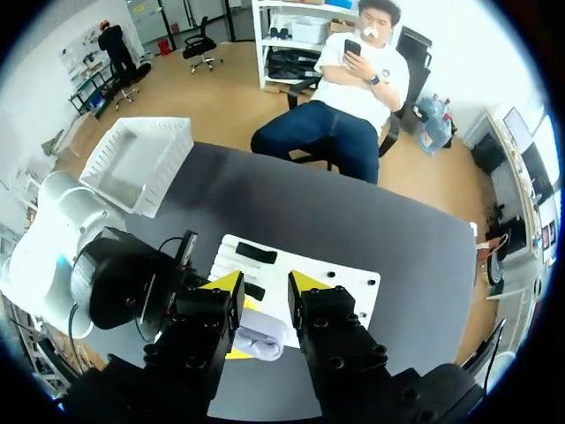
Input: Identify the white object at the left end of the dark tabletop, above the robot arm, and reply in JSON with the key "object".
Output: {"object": "plastic basket"}
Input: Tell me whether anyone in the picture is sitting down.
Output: Yes, one person is.
Input: Pick the nearer of the box at (x=141, y=163) and the surface at (x=187, y=115). Use a full sentence.
Output: Of the surface at (x=187, y=115) and the box at (x=141, y=163), the one nearer the lens is the box at (x=141, y=163).
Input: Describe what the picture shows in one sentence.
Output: A black gripper with yellow-tipped fingers is over a dark table holding a white board and a white basket, while a man in a white shirt sits across from it looking at a phone and another person stands in the background.
Input: Find the distance between the surface at (x=150, y=240) and the camera. [mm] Use a full sentence.
Output: Measured from the camera, the surface at (x=150, y=240) is 333 mm away.
